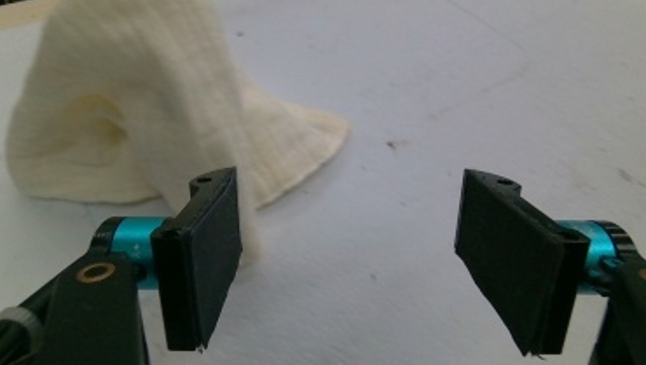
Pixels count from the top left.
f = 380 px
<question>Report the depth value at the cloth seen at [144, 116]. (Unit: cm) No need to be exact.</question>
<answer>15 centimetres.</answer>
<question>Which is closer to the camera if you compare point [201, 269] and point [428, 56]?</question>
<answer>Point [201, 269].</answer>
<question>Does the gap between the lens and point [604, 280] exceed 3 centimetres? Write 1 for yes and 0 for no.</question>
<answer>1</answer>
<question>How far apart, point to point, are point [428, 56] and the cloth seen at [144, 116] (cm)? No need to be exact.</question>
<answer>23 centimetres.</answer>
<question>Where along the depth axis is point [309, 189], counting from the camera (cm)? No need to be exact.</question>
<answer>21 centimetres.</answer>
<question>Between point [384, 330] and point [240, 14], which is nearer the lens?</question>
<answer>Point [384, 330].</answer>
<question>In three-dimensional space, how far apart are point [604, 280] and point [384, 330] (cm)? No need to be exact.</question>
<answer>11 centimetres.</answer>
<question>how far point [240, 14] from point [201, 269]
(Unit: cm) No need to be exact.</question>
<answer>29 centimetres.</answer>
